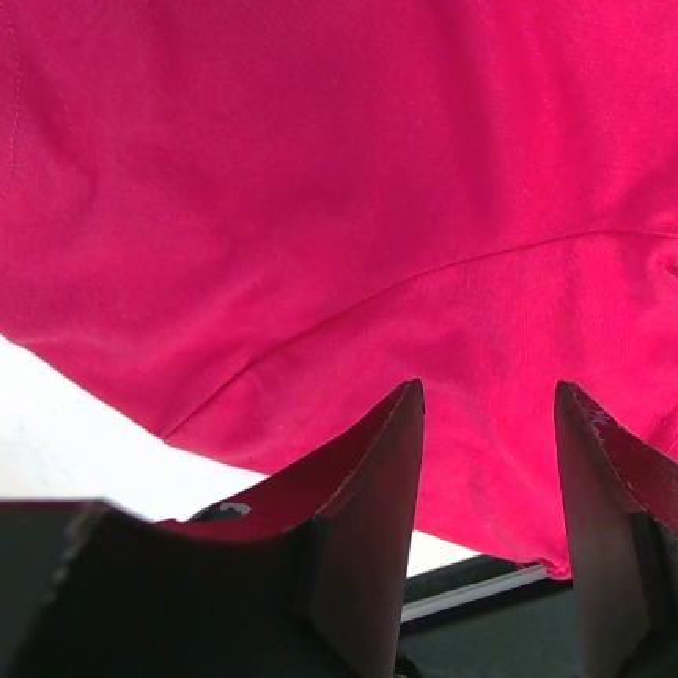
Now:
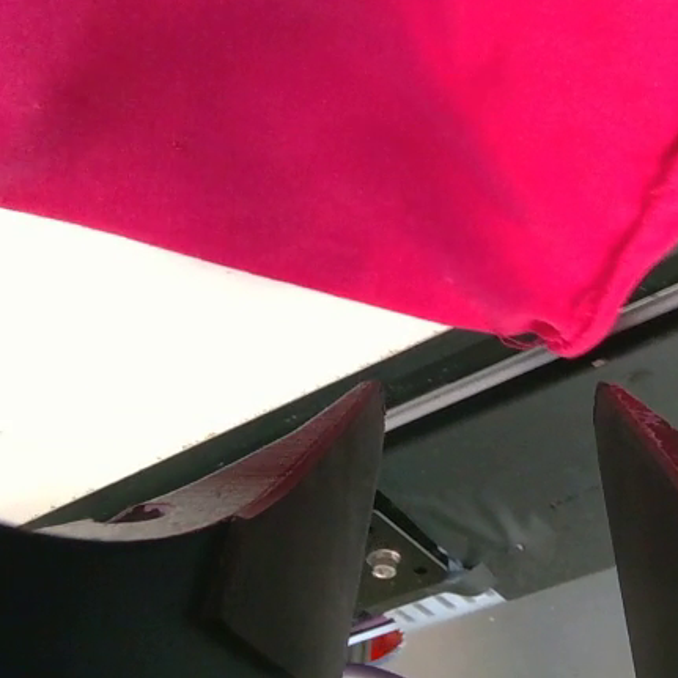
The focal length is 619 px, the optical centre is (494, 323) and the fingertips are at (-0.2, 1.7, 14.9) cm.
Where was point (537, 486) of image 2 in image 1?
[530, 670]
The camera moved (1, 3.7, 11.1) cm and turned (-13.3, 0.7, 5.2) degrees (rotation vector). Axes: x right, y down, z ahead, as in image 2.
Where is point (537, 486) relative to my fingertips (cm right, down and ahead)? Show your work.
Same point in image 1: (530, 670)
Lens distortion: small, but the point shifts too little to triangulate reliably
Depth by eye ≈ 24.5 cm
Right of the camera = (x − centre x) × depth ÷ focal length = (537 − 494) × 24.5 ÷ 619 = 1.7 cm
Down from the camera = (y − centre y) × depth ÷ focal length = (486 − 323) × 24.5 ÷ 619 = 6.5 cm
From the fingertips = (right, down, depth) − fingertips = (1.7, 6.5, 24.5) − (-0.2, 1.7, 14.9) = (1.9, 4.8, 9.6) cm
If I closed now, would that point be between the fingertips? no
